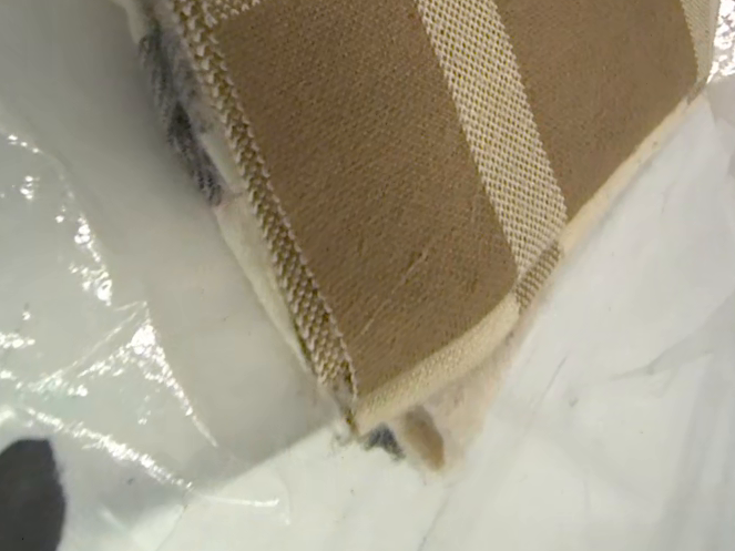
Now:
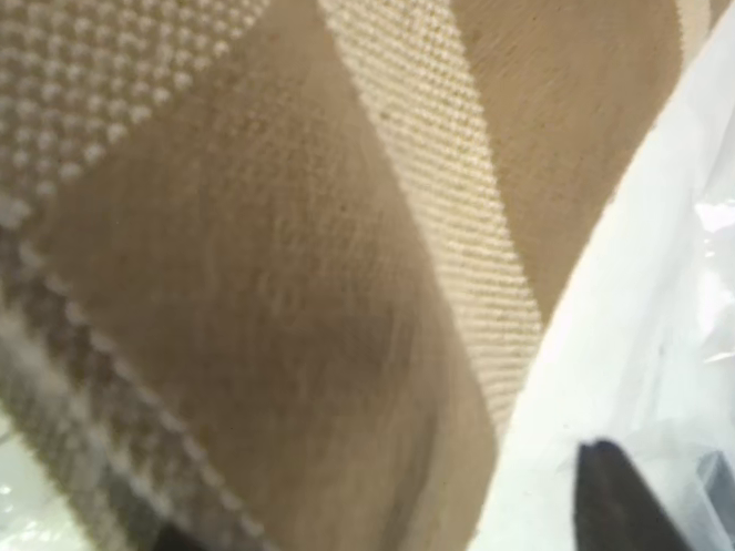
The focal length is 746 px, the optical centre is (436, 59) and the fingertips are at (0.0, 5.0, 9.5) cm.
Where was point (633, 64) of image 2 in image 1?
[647, 55]
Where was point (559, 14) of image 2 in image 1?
[574, 3]
